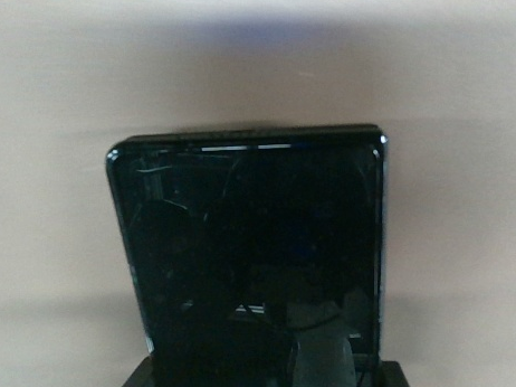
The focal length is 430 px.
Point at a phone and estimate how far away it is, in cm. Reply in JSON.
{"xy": [252, 227], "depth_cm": 11.5}
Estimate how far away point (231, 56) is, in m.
0.128
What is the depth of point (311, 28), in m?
0.125
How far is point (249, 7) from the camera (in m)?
0.122
